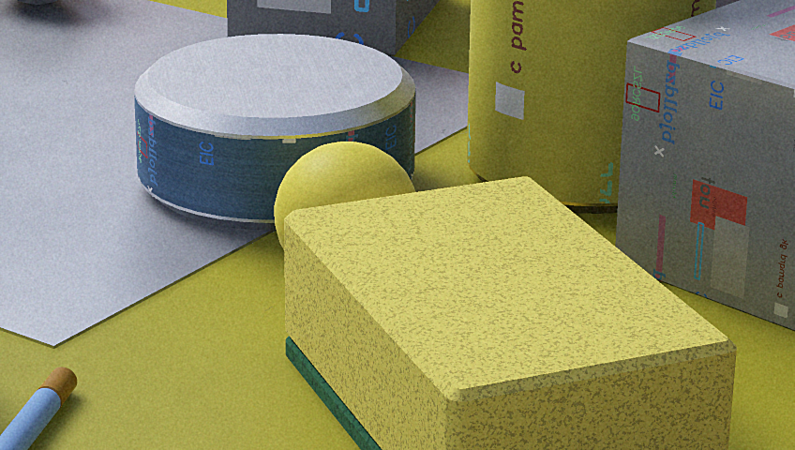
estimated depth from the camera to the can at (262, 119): 607 millimeters
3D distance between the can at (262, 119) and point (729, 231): 137 millimeters
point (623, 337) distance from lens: 468 millimeters
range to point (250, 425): 514 millimeters
